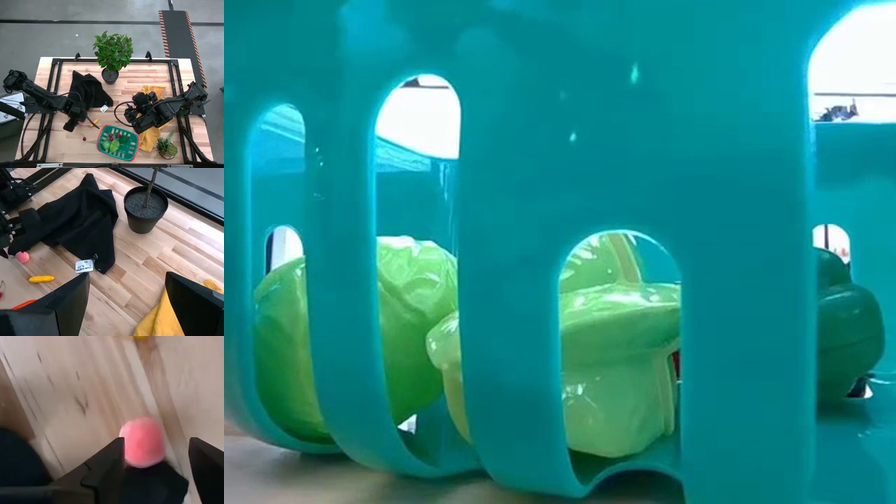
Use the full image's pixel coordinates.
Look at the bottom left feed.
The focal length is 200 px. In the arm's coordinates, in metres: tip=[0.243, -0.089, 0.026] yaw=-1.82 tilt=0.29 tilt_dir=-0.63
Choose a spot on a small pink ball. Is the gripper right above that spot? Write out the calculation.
Small pink ball: pixel (142, 442)
Going straight down, the gripper lands at: (152, 436)
Gap right in the picture ≈ -0.008 m
Gap up in the picture ≈ -0.003 m
Picture right, in the arm's axes = (cos(yaw), sin(yaw)) = (cos(-1.82), sin(-1.82)) = (-0.247, -0.969)
Picture up, in the arm's axes = (-sin(yaw), cos(yaw)) = (0.969, -0.247)
Move = gap right × picture right + gap up × picture up = -0.008 × (-0.247, -0.969) + (-0.003) × (0.969, -0.247) = (-0.001, 0.008) m
Target = tip + move = (0.243, -0.089) + (-0.001, 0.008) = (0.242, -0.081) m
Length of the move = √((-0.001)² + 0.008²) = 0.008 m
Lined up (within 0.02 m)? 0.008 < 0.02, so yes
